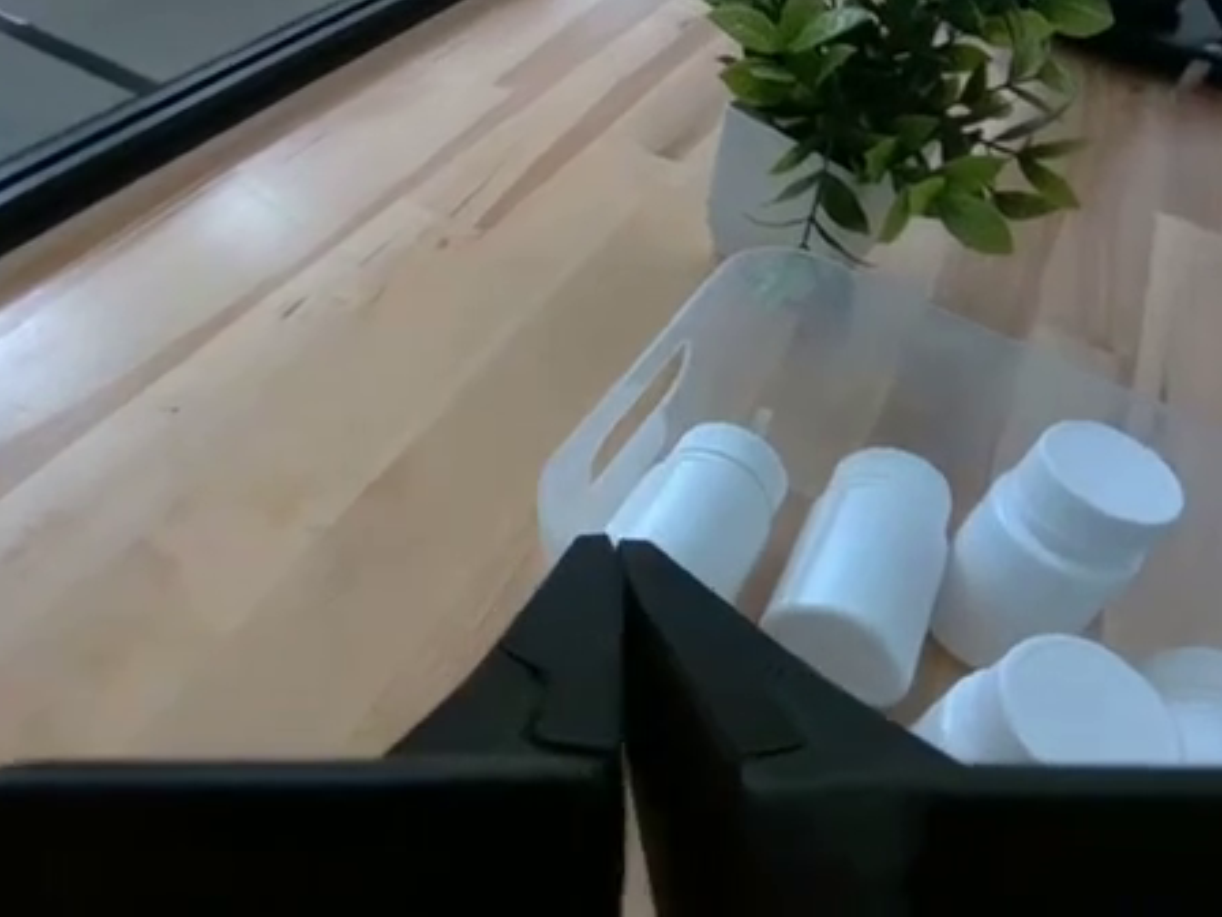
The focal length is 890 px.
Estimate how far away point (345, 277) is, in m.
0.358
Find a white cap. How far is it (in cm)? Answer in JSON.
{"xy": [1097, 503], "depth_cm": 21.9}
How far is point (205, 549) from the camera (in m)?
0.267
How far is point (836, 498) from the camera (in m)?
0.256
